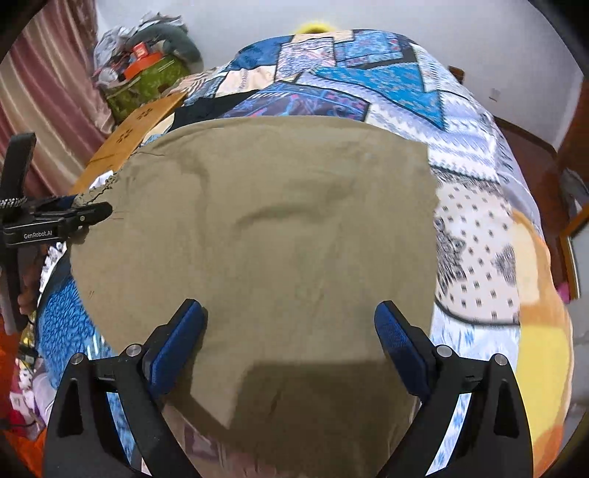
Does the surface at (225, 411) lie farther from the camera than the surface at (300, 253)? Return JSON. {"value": false}
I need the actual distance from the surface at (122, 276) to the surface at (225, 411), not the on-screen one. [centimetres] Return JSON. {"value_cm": 11.7}
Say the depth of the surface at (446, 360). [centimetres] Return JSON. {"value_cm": 5.9}
